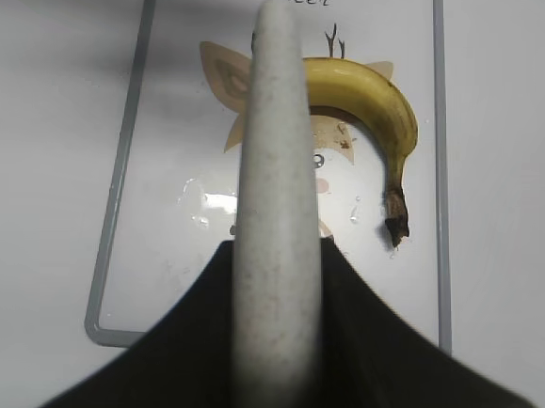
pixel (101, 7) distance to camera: 33.6 cm
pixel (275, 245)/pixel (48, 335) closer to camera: Pixel (275, 245)
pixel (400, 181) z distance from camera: 29.9 cm
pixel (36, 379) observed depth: 28.1 cm
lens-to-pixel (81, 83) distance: 32.3 cm
